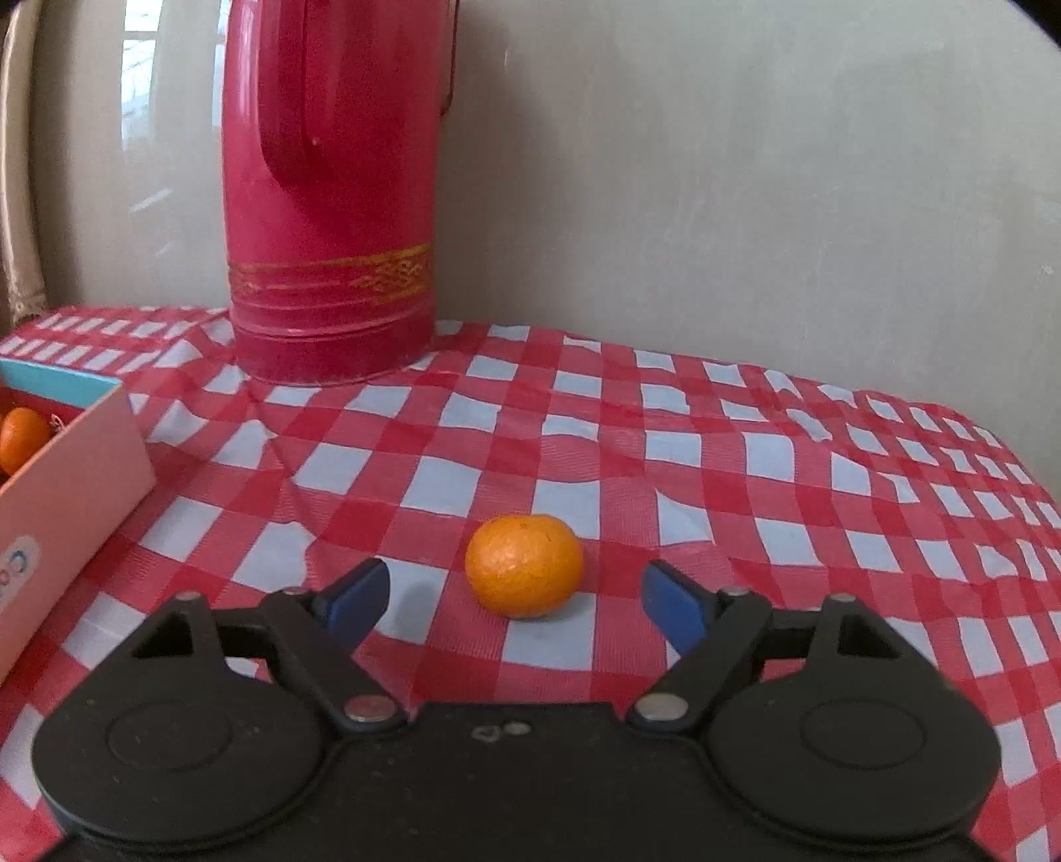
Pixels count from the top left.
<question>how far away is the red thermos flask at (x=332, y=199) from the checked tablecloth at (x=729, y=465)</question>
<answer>Estimated: 25.7 cm.</answer>
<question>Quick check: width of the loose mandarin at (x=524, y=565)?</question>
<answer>My estimate is 4.0 cm.</answer>
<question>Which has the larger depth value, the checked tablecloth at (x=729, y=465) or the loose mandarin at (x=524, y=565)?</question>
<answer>The checked tablecloth lies farther out.</answer>
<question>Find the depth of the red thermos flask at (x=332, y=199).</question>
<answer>It's about 22.9 cm away.</answer>
